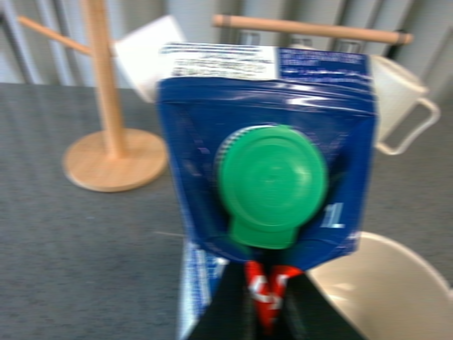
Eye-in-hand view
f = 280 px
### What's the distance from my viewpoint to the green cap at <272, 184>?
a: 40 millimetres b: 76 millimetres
b

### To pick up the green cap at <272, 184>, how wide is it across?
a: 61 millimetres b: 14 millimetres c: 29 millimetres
c

